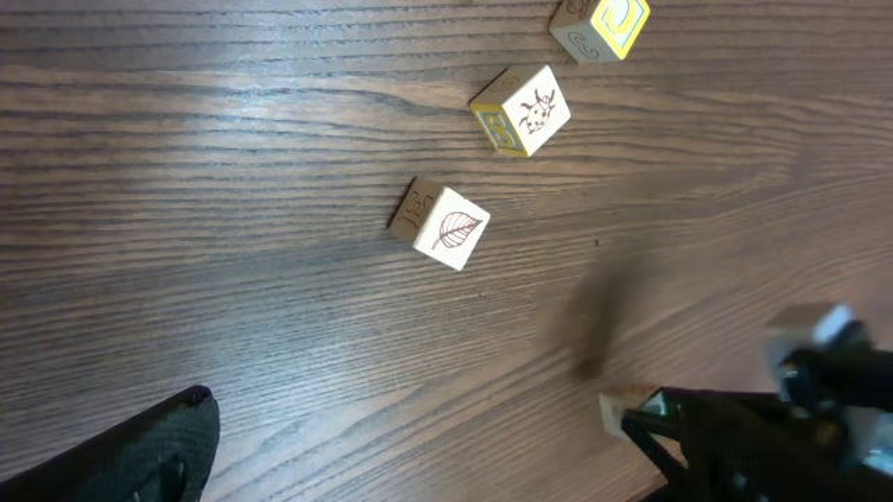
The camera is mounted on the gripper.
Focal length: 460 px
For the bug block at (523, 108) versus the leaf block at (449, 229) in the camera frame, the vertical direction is up.
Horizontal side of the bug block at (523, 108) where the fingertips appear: left
